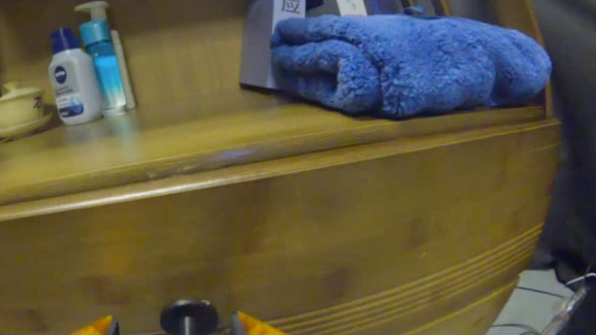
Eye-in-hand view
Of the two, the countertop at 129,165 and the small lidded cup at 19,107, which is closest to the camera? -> The countertop
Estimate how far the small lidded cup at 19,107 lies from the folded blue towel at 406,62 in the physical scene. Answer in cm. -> Roughly 40 cm
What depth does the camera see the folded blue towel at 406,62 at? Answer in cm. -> Roughly 14 cm
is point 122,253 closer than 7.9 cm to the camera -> No
